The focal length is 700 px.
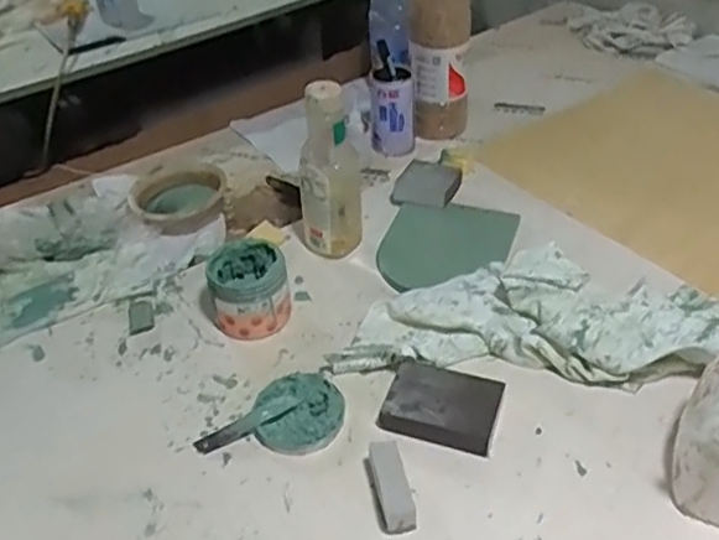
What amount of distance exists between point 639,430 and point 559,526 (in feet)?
0.420

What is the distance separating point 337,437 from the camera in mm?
626

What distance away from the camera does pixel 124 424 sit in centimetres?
63.9

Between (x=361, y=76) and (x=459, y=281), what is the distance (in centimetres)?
60.7

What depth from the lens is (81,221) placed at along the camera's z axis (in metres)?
0.823

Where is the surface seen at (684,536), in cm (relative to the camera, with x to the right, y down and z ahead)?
(25.5, 20.9, 54.8)

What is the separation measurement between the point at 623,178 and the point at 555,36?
0.506 m

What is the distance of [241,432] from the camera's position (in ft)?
2.069

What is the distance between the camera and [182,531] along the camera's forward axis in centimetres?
56.6

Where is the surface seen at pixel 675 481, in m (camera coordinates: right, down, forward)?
(0.255, 0.171, 0.566)

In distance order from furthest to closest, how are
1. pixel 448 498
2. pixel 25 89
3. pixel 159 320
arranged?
pixel 25 89 → pixel 159 320 → pixel 448 498

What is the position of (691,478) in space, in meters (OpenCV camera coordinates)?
(0.258, 0.162, 0.543)

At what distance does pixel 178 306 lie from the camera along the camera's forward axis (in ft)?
2.517

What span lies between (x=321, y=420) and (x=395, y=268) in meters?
0.246

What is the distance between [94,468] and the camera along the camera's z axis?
0.607m

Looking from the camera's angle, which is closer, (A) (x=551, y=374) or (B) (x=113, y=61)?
(A) (x=551, y=374)

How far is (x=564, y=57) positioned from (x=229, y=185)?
686 mm

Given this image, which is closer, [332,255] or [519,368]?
[519,368]

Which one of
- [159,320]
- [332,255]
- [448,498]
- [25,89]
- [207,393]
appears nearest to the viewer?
[448,498]

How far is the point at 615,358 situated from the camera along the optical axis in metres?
0.647

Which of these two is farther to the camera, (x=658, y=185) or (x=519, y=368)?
(x=658, y=185)

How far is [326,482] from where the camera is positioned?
0.596 metres

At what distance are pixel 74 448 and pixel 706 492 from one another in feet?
1.728
